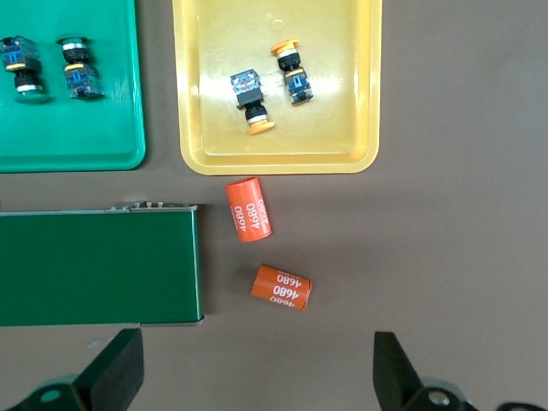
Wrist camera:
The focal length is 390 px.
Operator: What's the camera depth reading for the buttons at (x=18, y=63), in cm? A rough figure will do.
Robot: 50 cm.
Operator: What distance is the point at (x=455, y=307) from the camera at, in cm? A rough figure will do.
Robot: 59 cm.
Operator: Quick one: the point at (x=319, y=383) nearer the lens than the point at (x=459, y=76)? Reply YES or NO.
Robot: NO.
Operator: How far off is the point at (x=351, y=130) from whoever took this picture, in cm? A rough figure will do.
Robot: 54 cm.
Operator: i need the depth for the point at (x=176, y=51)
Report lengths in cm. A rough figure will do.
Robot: 50 cm.
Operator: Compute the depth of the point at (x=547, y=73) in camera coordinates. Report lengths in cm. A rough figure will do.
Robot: 52 cm.
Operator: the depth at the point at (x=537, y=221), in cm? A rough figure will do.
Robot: 56 cm.
